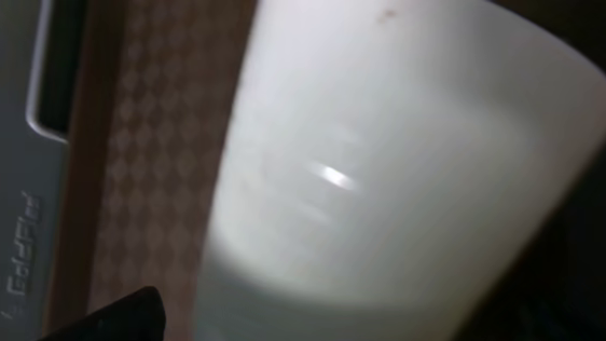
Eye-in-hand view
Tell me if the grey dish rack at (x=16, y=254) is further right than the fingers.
no
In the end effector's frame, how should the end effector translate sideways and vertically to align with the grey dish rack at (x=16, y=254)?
left: 15.7 cm, down: 2.8 cm
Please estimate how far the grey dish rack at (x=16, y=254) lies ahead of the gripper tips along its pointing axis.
7.0 cm
